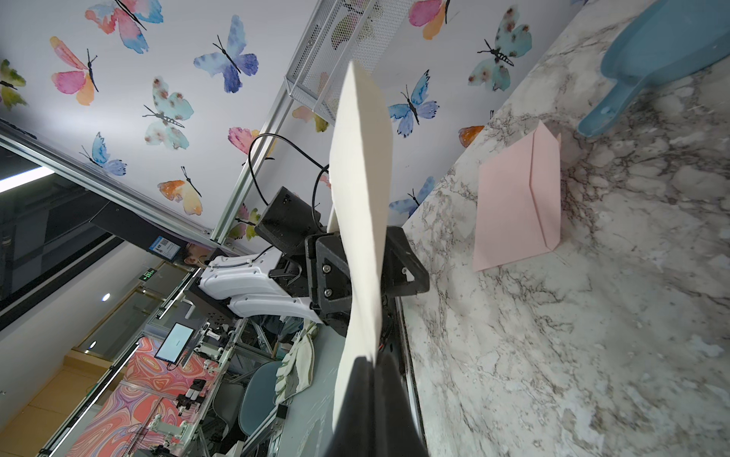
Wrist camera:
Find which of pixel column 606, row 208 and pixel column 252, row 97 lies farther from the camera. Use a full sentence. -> Between pixel column 606, row 208 and pixel column 252, row 97, the object deeper in the scene is pixel column 252, row 97.
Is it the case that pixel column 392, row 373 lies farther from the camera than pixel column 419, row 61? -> No
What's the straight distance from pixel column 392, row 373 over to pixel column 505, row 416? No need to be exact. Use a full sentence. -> Pixel column 392, row 373 and pixel column 505, row 416 sit about 10 inches from each other.
